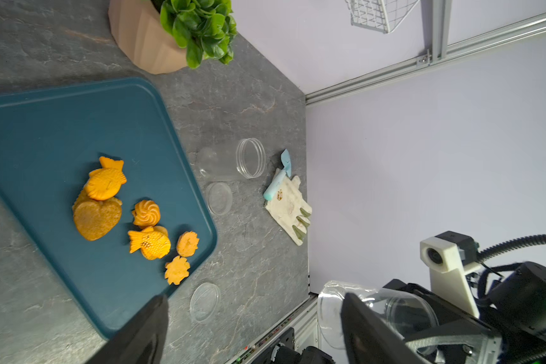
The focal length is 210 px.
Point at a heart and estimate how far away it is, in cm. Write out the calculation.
Location: (95, 215)
Opposite edges: (97, 201), (97, 238)
Size in the image = 238 - 201 = 37 px
Real size ≈ 4.6 cm
Distance from the camera = focal length * real size / size in the image = 210 * 4.6 / 37 = 26.1 cm
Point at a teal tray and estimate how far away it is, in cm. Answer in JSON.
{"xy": [36, 137], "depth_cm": 23.6}
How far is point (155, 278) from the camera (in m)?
0.332
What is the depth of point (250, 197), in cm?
52.7
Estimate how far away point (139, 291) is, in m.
0.313
